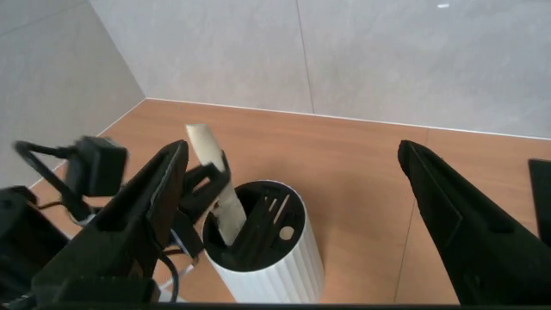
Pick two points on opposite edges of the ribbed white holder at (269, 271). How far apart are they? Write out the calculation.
Physical span ≈ 12.8 cm
Edge pixels: (232, 292), (316, 246)
Span in the image = √((316 - 232)² + (292 - 246)²) = 96 px
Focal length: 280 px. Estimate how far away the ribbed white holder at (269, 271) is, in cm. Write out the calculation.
Depth = focal length · physical span / span in the image = 280 · 12.8 / 96 = 37.3 cm
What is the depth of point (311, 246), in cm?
37.7
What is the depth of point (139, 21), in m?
0.938
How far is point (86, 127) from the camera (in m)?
1.043
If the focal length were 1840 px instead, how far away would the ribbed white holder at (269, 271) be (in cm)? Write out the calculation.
Depth = focal length · physical span / span in the image = 1840 · 12.8 / 96 = 245.3 cm
